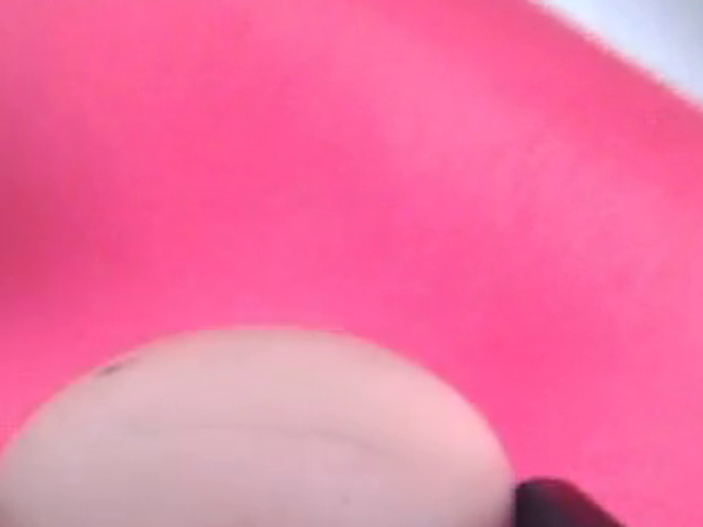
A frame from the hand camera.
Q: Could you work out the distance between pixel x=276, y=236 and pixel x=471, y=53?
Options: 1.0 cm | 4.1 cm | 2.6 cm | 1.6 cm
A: 4.1 cm
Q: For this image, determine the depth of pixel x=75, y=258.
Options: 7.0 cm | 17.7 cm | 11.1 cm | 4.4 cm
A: 17.7 cm
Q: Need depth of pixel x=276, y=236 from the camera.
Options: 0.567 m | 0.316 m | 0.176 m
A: 0.176 m
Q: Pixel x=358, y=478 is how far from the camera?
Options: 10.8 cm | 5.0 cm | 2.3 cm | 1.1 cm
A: 10.8 cm
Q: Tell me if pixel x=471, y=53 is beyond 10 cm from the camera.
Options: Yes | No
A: Yes
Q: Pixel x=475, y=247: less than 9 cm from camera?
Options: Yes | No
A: No
